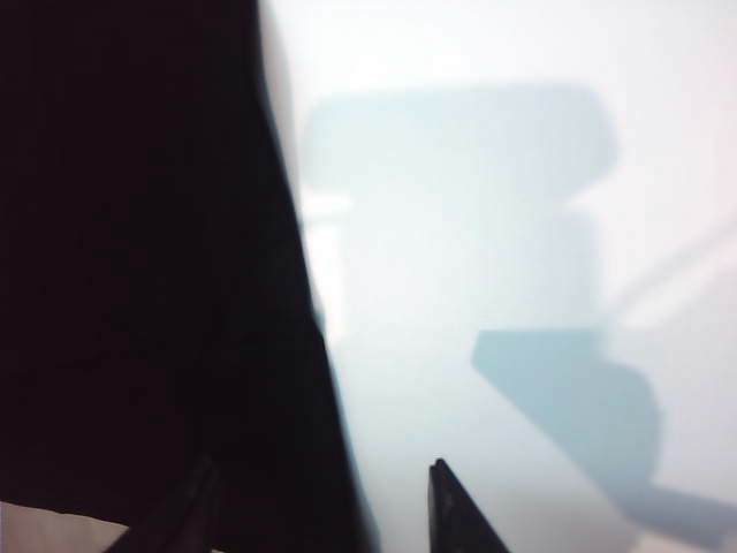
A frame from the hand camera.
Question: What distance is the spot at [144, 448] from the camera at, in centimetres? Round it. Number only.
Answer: 23

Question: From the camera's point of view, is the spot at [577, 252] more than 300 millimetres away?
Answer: Nope.

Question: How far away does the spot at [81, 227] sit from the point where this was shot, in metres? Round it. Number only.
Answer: 0.22

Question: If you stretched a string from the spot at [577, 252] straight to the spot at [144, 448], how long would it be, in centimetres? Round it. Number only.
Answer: 19

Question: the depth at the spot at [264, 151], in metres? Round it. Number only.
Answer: 0.17

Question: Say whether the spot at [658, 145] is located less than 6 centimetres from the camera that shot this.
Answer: Nope.

